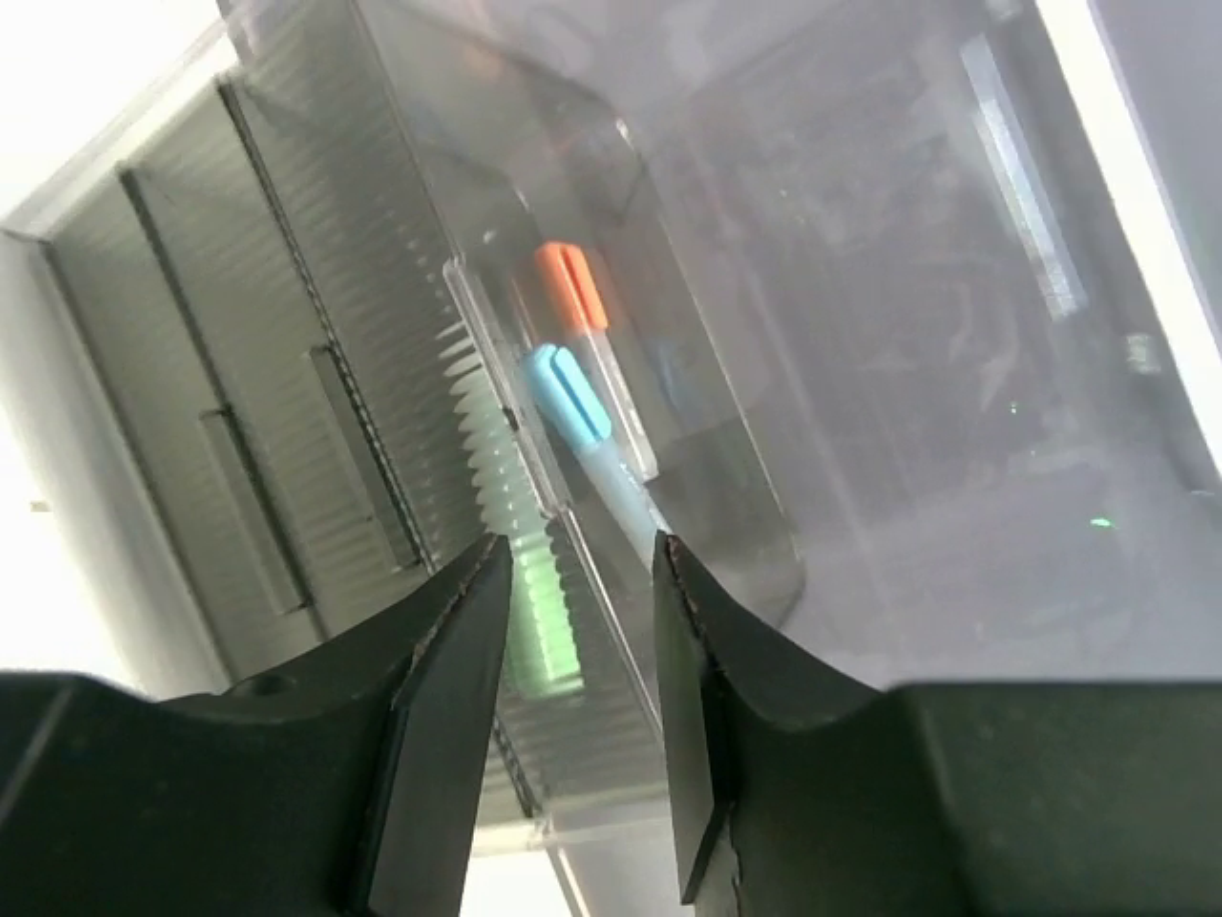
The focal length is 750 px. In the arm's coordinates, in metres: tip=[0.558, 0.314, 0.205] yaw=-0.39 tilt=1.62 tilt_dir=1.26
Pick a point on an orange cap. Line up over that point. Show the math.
Orange cap: pixel (562, 262)
Spot straight below the gripper: (76, 750)
Error right in the image ≈ 0.043 m
Error up in the image ≈ 0.219 m
Image right, in the arm's axes = (cos(yaw), sin(yaw)) = (cos(-0.39), sin(-0.39)) = (0.925, -0.380)
Image up, in the arm's axes = (-sin(yaw), cos(yaw)) = (0.380, 0.925)
Move = error right × image right + error up × image up = 0.043 × (0.925, -0.380) + 0.219 × (0.380, 0.925) = (0.123, 0.186) m
Goal = tip + move = (0.558, 0.314) + (0.123, 0.186) = (0.681, 0.500) m
Length of the move = √(0.123² + 0.186²) = 0.223 m
Lined up before moving (within 0.02 m)? 0.223 ≥ 0.02, so no
